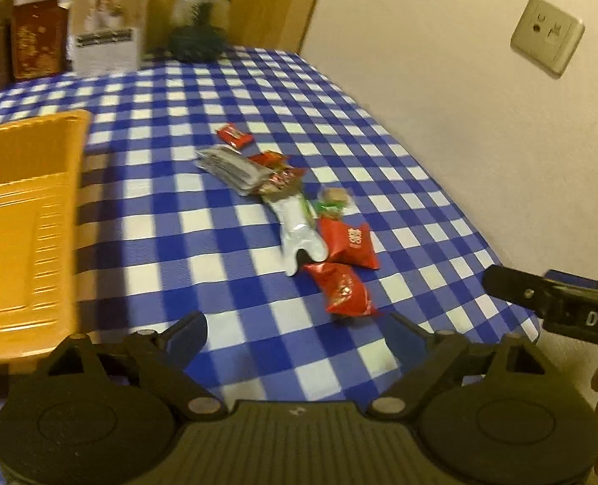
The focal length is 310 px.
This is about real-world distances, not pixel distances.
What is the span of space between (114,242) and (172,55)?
511 millimetres

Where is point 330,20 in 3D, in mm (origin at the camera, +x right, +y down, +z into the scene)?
(74, -511, 590)

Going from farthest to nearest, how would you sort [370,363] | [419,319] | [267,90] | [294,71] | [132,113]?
[294,71], [267,90], [132,113], [419,319], [370,363]

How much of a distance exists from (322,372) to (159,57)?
65.5 cm

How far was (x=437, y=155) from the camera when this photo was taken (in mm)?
442

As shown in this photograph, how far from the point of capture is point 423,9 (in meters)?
0.381

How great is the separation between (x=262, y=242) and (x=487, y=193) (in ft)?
1.038

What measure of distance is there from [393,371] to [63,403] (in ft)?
0.768

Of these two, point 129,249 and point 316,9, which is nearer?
point 129,249

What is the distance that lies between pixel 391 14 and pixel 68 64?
0.633 meters

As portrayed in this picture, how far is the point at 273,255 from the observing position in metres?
0.280

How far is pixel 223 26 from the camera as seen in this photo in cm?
51.1

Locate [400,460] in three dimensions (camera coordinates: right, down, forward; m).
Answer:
(0.018, 0.039, 0.044)

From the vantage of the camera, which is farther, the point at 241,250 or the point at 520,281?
the point at 241,250

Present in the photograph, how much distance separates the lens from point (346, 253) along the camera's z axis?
0.906 feet

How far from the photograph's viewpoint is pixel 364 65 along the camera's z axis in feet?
1.767

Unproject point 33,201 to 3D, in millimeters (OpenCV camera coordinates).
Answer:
(-279, -43, 240)

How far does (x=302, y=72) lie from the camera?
2.045 feet

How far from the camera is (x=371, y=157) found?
1.453 ft

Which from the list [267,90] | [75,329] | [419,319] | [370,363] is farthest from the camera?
[267,90]

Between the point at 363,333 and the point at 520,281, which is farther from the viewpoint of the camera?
the point at 363,333

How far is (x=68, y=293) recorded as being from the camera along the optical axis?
14.2 centimetres

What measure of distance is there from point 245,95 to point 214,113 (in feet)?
0.310
